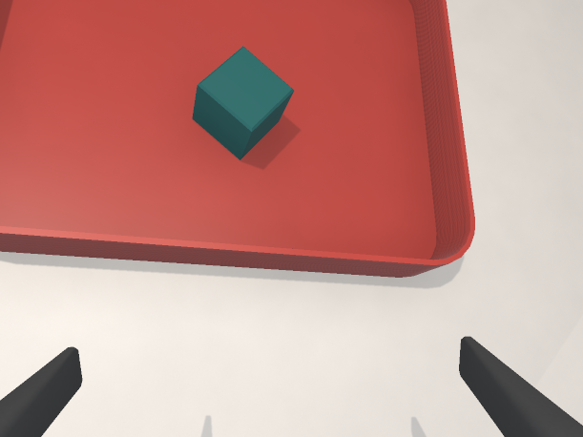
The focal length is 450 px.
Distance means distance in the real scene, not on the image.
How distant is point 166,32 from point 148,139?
3.25 inches

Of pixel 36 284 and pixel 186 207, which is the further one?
pixel 186 207

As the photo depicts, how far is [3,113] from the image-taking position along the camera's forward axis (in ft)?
0.846

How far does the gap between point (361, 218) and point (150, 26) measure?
0.636ft

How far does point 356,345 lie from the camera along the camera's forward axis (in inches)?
10.95

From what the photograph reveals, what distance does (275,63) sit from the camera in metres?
0.322

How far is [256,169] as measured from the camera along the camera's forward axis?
292 mm

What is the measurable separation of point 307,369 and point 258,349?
0.106ft

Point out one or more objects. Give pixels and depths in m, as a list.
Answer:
- tray [158,173]: 0.273 m
- block [240,102]: 0.257 m

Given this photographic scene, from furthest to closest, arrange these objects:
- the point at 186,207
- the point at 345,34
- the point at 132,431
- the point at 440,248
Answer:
the point at 345,34
the point at 440,248
the point at 186,207
the point at 132,431

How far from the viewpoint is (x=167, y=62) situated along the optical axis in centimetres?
29.8

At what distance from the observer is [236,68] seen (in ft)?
0.862

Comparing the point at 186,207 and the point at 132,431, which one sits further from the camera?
the point at 186,207

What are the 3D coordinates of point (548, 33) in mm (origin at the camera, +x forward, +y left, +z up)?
(423, -241, 174)

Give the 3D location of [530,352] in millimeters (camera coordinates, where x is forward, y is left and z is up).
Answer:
(312, -166, -93)

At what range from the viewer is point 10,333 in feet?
0.750

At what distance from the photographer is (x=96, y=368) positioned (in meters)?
0.235

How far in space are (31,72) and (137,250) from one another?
13.5 cm
